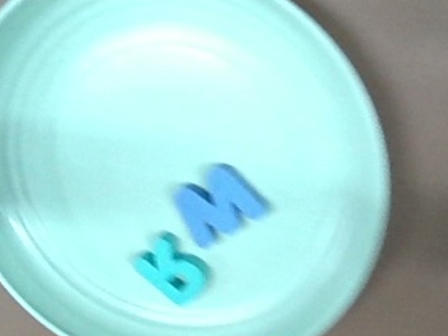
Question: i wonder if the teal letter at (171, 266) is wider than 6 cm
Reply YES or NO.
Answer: NO

